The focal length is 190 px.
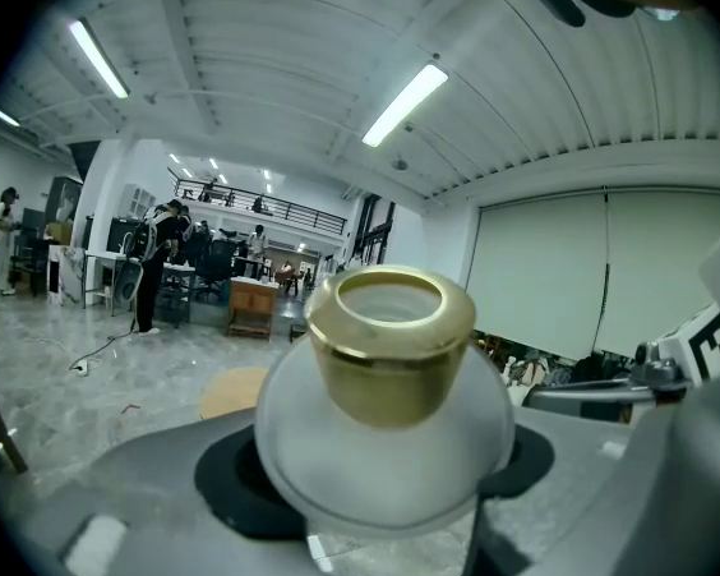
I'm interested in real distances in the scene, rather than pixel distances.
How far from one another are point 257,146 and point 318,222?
4271 mm

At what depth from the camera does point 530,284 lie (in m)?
1.646

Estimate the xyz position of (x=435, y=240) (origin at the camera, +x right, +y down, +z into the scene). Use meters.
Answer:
(1.186, -0.759, 2.867)

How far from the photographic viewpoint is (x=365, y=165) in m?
2.658

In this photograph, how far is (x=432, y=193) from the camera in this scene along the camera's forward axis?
293.4cm

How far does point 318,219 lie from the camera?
21.281ft

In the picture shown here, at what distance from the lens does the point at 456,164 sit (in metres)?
2.060

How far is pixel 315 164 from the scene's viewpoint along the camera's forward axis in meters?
2.521

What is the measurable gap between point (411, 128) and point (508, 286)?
2078 millimetres

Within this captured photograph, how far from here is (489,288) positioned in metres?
2.102

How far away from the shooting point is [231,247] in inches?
117.63

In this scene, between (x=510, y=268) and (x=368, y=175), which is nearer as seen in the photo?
(x=510, y=268)

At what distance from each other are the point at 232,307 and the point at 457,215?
326.9 cm

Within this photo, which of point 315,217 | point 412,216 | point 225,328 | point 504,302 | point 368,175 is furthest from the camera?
point 315,217

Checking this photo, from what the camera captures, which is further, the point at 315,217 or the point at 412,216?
the point at 315,217

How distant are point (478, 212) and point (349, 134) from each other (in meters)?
1.963

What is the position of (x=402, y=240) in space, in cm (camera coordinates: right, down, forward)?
(83.5, -94.2, 370.3)

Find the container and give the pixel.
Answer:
(386, 409)
